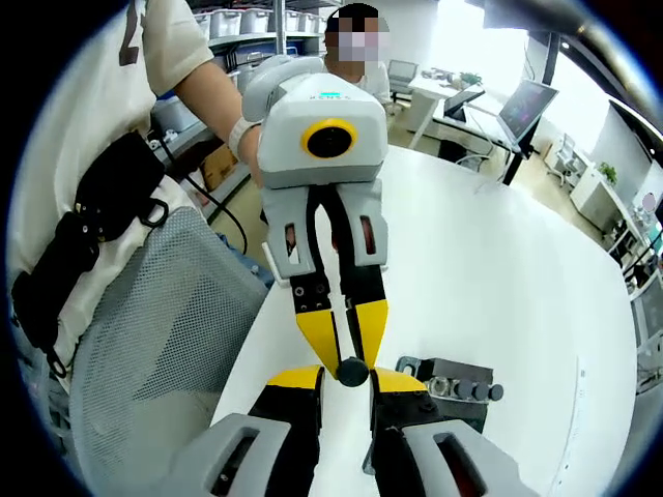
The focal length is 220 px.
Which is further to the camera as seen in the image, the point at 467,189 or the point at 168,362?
the point at 467,189

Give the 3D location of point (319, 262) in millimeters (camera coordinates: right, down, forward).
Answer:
(-14, 0, 140)

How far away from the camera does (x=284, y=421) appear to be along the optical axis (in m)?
0.059

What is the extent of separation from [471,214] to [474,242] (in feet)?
0.262

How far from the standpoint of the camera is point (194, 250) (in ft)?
0.667

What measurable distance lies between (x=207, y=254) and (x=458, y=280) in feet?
1.128

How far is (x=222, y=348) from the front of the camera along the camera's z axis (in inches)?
9.88

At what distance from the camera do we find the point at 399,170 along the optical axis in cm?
45.7

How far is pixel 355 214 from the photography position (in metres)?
0.141

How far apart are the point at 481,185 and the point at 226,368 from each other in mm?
654

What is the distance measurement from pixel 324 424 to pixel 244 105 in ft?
0.955

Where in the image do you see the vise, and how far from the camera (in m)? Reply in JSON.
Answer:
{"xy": [448, 375], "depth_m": 0.187}

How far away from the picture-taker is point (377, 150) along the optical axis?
112 mm

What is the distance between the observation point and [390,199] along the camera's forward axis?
396mm

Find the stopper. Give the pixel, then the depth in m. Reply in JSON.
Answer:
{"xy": [354, 371], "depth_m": 0.115}

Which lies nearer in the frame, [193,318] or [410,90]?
[193,318]

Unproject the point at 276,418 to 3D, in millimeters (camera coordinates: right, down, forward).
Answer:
(-23, 55, 60)

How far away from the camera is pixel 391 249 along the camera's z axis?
1.085ft

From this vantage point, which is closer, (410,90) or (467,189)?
(467,189)
